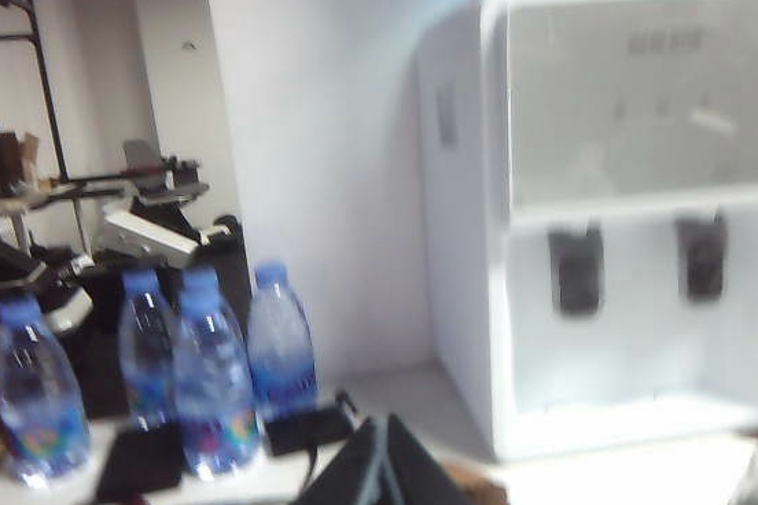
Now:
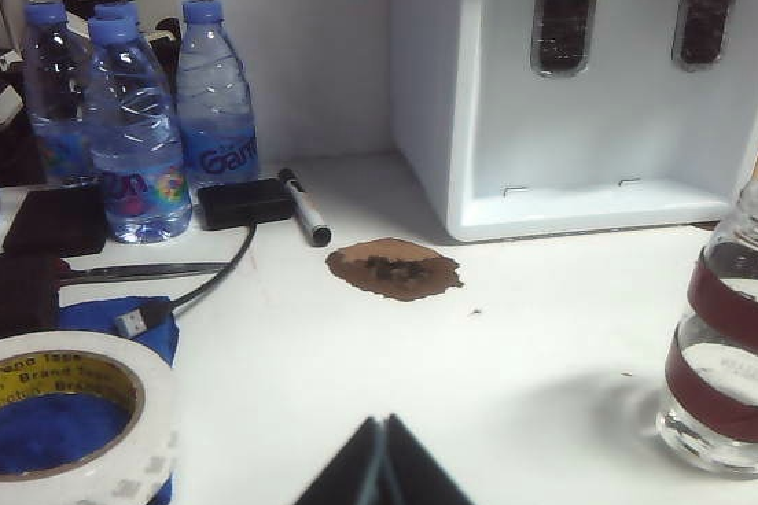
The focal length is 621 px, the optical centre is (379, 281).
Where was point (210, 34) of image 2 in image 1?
[278, 294]
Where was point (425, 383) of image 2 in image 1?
out of view
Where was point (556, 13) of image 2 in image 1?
[570, 271]
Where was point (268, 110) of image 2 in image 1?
[324, 337]
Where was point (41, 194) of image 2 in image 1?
[128, 436]
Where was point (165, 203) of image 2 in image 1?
[237, 440]
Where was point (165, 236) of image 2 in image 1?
[234, 466]
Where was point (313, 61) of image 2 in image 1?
[362, 293]
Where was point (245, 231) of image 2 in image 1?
[307, 457]
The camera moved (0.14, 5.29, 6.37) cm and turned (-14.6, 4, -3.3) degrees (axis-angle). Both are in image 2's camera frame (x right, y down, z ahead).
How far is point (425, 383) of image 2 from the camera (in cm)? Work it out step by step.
In image 1: out of view, so can't triangulate
Estimated depth ≈ 36.4 cm
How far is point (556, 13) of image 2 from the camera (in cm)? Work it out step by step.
In image 1: (570, 271)
Lens distortion: small
Without the rotation = (570, 271) rotated by (14.6, -4, 3.3) degrees = (534, 121)
Parallax in y = 121 − 13 = 108 px
Pixels from centre = 121 − 281 = -160 px
Depth = (focal length × move down − pixels from centre × move ahead) / parallax = (621 × 5.29 − (-160) × 6.37) / 108 = (3285.09 − (-1019.2)) / 108 = 4304.29 / 108 = 39.9 cm
